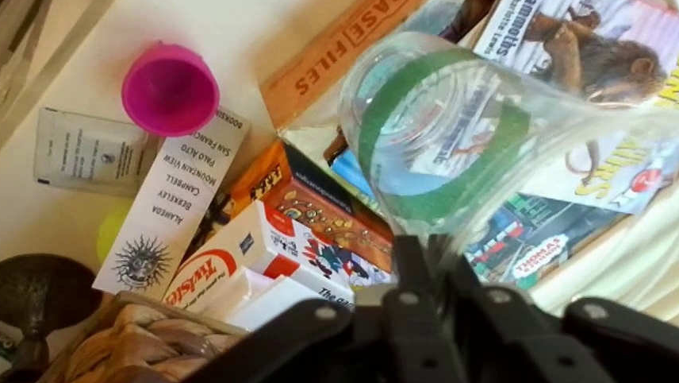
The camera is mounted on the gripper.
1. Give the 3D distance separating the basket at pixel (x=128, y=361) and point (x=230, y=130). In mm, please. A rough figure will do. Answer in a sentence.
Between the basket at pixel (x=128, y=361) and point (x=230, y=130), the distance is 180 mm.
2. Identify whichever of the basket at pixel (x=128, y=361) and point (x=230, y=130) lies farther from the camera. Answer in a sentence.
Given the basket at pixel (x=128, y=361) and point (x=230, y=130), the farther one from the lens is point (x=230, y=130).
3. Compared with point (x=149, y=207), is point (x=329, y=381) farther from the camera?
nope
4. Tell me the distance from the viewpoint to point (x=304, y=50). In mm, please. A rough figure will do. Answer in a sentence.
From the viewpoint of this photo, point (x=304, y=50) is 396 mm away.
5. How far into the scene is point (x=588, y=245), counting from the camera in mm? A rough figure will do. Tell me briefly.
Point (x=588, y=245) is at a depth of 536 mm.
6. Estimate how far point (x=391, y=15) lies from point (x=588, y=245) in the physical scene. In mm, please. A rough figure will do. Tell me briefly.
Straight-line distance, point (x=588, y=245) to point (x=391, y=15): 309 mm.
7. From the camera, how far is point (x=200, y=278) in mm? A rough figure will do. Tell me briefly.
The z-distance from the camera to point (x=200, y=278) is 405 mm.
